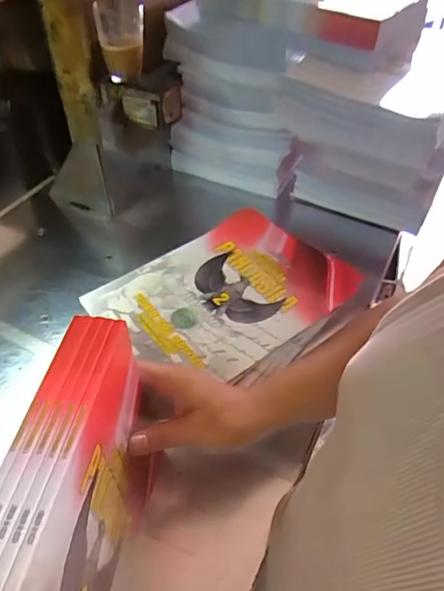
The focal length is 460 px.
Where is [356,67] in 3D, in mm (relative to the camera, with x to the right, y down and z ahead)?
(175, -298, 599)

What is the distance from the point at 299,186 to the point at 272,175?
47mm

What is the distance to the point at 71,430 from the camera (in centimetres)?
27.7

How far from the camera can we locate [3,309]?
619 millimetres

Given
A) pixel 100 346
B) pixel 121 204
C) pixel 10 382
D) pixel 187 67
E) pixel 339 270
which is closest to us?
pixel 100 346

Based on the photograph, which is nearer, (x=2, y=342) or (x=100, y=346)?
(x=100, y=346)

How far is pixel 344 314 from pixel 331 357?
16.5 cm

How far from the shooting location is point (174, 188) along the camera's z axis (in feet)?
2.722

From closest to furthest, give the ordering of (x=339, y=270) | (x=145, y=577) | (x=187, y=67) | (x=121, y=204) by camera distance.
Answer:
(x=145, y=577) < (x=339, y=270) < (x=187, y=67) < (x=121, y=204)

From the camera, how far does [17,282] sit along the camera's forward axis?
2.183 ft

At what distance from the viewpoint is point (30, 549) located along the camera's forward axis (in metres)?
0.232

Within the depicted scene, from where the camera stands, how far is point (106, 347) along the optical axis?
0.322 metres

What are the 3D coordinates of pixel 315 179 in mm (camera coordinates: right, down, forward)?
(147, -183, 719)

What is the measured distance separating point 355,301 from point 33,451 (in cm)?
45.0

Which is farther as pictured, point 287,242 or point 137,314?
point 287,242

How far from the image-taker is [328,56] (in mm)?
587

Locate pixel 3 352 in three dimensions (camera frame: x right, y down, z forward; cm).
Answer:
(-27.1, 7.1, 57.0)

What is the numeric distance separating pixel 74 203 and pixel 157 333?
1.114ft

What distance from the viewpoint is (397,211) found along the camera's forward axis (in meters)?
0.682

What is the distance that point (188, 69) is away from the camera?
721 mm

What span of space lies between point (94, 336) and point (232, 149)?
0.512m

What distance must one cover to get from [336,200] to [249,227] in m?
0.148

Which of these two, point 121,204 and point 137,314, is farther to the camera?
point 121,204
